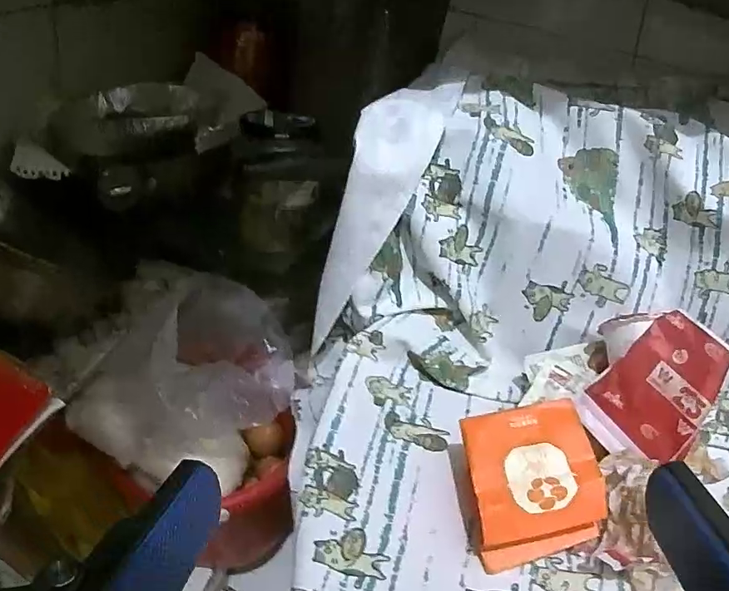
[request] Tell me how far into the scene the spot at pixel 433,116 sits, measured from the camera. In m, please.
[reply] 0.475 m.
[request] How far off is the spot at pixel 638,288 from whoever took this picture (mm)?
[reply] 471 mm.
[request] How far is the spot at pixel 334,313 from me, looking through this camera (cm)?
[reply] 50.7 cm.
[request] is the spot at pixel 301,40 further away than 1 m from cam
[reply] No.
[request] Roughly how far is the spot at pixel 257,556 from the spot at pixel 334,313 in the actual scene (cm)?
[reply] 34.8 cm.
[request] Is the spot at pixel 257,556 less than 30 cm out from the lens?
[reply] No.
